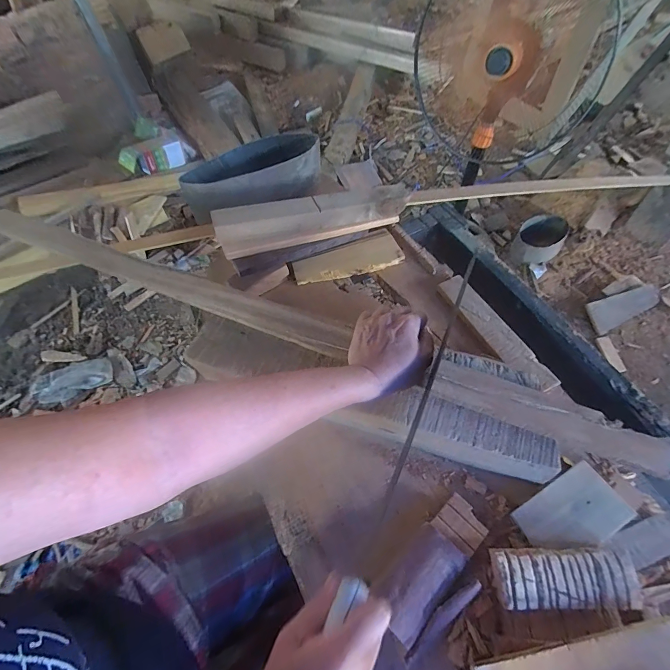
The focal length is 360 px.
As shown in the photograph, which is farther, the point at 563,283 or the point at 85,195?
the point at 85,195

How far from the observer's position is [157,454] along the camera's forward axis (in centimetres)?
24.8

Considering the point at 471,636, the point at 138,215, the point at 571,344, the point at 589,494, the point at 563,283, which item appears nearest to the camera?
the point at 471,636

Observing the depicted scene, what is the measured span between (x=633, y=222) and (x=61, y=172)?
2.633 metres

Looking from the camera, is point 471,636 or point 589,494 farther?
point 589,494

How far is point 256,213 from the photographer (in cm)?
57.4

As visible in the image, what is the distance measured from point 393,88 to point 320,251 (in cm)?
236.4

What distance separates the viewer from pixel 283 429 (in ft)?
1.032

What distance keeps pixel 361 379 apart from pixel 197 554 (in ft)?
1.053

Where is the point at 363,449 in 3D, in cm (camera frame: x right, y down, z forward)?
(3.7, 14.8, 46.5)

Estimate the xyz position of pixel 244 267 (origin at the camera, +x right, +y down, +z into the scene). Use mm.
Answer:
(-145, -108, 577)

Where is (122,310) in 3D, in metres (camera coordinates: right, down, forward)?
(-0.898, -0.105, 1.521)

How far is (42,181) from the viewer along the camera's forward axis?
5.950ft

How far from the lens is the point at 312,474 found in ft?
1.481

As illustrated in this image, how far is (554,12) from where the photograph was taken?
1.573 m

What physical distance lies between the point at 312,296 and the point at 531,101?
2109 mm

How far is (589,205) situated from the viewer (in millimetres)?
1525

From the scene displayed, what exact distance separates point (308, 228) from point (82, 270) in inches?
59.01

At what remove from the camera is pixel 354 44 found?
2.284 metres

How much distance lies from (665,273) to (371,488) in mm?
1699

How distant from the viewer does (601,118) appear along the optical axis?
1.431m

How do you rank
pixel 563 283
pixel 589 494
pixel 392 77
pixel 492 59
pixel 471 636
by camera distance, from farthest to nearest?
pixel 392 77, pixel 563 283, pixel 492 59, pixel 589 494, pixel 471 636

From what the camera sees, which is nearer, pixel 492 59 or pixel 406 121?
pixel 492 59
